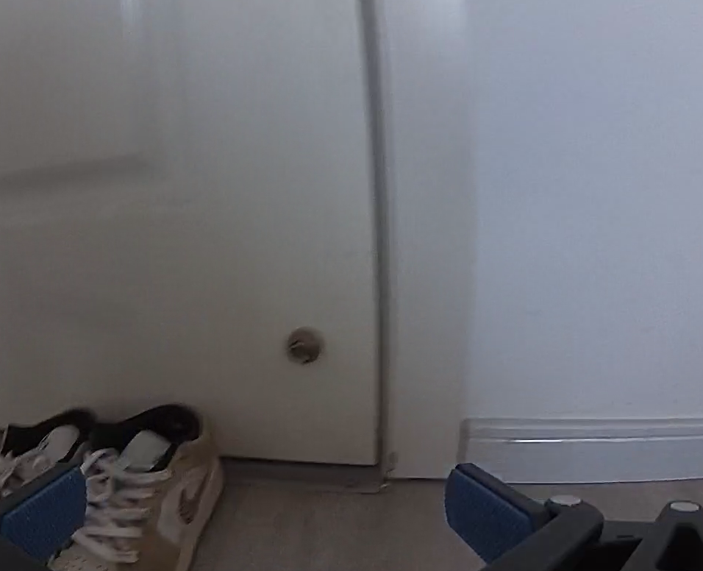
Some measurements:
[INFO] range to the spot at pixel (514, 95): 38.6 cm.
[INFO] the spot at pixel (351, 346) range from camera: 46.7 cm.
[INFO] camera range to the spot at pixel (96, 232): 45.5 cm.
